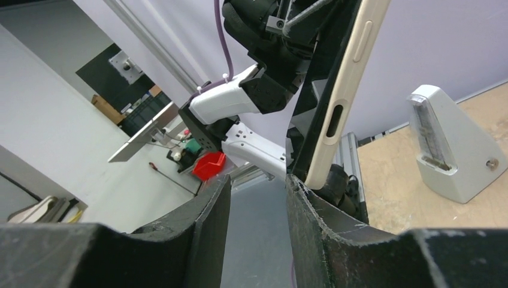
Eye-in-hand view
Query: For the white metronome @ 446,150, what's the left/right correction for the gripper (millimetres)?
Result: About 301 millimetres to the right, I think.
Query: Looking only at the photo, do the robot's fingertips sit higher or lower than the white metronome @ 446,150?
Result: The robot's fingertips are lower in the photo.
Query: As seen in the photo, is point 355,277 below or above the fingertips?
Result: Point 355,277 appears below the fingertips in the photo.
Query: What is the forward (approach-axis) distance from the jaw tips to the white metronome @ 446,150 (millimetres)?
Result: That'd be 194 millimetres.
